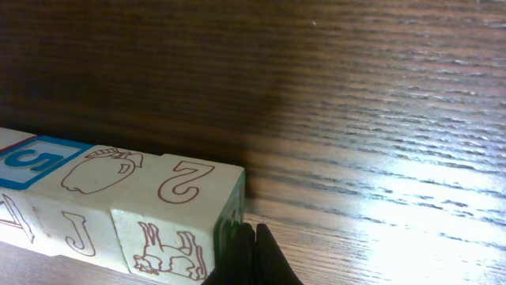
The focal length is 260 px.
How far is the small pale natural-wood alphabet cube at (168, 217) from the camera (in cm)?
7.7
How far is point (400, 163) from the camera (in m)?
0.08
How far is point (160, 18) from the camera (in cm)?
8.1
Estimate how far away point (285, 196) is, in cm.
9.9
